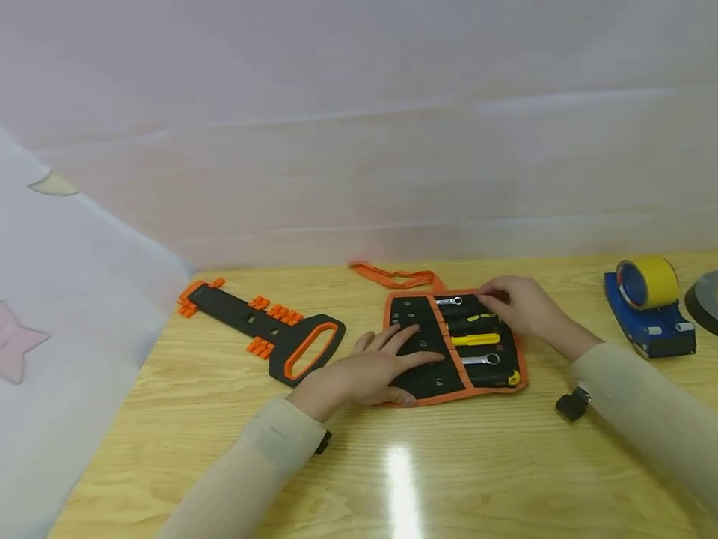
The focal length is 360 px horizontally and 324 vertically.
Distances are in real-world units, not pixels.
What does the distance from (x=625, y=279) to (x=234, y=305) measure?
2.129 ft

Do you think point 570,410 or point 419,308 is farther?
point 419,308

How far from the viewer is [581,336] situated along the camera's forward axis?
0.391 metres

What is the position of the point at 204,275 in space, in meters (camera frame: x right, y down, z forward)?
(-0.283, 0.011, 0.713)

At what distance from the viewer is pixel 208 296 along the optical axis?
2.205ft

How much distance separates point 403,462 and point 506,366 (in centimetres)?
19.5

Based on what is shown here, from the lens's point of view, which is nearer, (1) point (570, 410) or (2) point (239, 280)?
(1) point (570, 410)

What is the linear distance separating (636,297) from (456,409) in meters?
0.337

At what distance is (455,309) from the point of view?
0.554m

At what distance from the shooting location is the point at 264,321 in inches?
24.23

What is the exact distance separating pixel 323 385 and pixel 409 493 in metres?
0.179

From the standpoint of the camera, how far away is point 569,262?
0.570m

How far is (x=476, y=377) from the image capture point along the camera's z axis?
46.8 centimetres

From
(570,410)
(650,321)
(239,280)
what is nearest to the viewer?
(570,410)

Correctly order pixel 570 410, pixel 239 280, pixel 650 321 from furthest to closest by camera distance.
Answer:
pixel 239 280 > pixel 650 321 > pixel 570 410

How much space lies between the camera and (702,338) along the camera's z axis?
448mm

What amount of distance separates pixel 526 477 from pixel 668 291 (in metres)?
0.332

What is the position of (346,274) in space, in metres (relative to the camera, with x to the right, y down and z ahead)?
(-0.021, 0.010, 0.653)

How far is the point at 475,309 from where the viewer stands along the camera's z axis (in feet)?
1.768

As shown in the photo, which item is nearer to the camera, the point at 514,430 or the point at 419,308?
the point at 514,430

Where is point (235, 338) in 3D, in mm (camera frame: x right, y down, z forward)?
(-196, 123, 610)

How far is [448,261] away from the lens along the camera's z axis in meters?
0.619

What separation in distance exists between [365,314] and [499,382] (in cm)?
24.3
